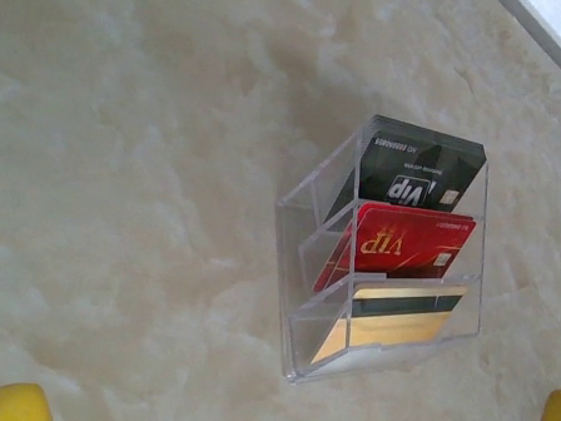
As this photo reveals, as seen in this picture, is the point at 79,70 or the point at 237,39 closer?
the point at 79,70

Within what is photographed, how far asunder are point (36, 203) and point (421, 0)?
1.053 feet

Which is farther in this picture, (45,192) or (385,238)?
(385,238)

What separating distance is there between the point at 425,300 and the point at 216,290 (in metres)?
0.109

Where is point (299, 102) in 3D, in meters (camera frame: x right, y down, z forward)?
(0.012, -0.063, 0.291)

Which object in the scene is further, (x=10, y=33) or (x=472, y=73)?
(x=472, y=73)

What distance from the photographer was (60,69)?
0.704ft

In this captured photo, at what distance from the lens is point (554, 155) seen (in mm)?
468

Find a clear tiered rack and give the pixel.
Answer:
[312, 305]

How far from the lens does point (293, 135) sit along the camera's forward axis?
0.283m

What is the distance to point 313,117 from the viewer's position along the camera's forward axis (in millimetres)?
295

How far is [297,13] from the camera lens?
304mm

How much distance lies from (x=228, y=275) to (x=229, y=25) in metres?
0.136

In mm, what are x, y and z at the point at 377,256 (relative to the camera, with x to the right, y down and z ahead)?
(48, 23, 244)

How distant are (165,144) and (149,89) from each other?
27mm

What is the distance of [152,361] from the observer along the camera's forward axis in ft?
0.693

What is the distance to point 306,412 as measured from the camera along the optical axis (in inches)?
9.87

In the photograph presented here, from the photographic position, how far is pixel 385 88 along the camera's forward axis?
338mm
